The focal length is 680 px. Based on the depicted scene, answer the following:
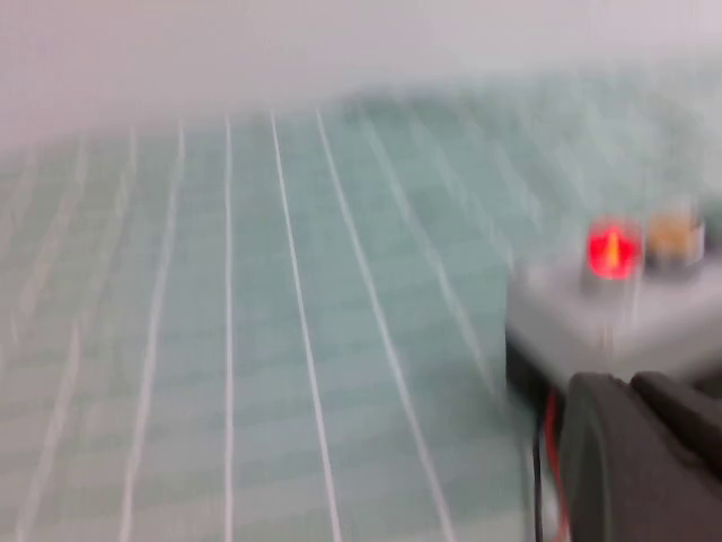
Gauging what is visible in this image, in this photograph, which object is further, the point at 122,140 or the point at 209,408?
the point at 122,140

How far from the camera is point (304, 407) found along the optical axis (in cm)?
39.4

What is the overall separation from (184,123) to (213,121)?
32 mm

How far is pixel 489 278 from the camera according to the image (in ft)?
1.572

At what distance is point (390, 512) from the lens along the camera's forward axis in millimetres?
326

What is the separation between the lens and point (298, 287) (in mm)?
500

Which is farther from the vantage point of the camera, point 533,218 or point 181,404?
point 533,218

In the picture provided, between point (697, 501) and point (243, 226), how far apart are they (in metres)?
0.534

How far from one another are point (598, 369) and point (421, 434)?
107mm

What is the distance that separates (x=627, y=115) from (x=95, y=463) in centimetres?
58.9

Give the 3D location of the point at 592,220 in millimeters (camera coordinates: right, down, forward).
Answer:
(184, -45, 530)

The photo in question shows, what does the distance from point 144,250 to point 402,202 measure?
22.3 centimetres

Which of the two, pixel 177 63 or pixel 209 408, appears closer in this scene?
pixel 209 408

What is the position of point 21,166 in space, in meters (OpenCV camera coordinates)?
(-0.365, -0.125, 0.761)

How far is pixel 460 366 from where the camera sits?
0.407 metres

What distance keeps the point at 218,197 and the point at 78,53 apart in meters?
0.221

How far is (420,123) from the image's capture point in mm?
748

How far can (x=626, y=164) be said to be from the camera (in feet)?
1.977

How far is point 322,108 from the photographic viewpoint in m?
0.770

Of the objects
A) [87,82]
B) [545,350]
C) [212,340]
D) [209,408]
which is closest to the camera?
[545,350]

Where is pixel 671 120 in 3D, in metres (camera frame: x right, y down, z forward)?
(0.311, -0.155, 0.673)

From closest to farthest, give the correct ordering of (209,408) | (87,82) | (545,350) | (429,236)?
1. (545,350)
2. (209,408)
3. (429,236)
4. (87,82)

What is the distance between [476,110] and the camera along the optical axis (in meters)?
0.761
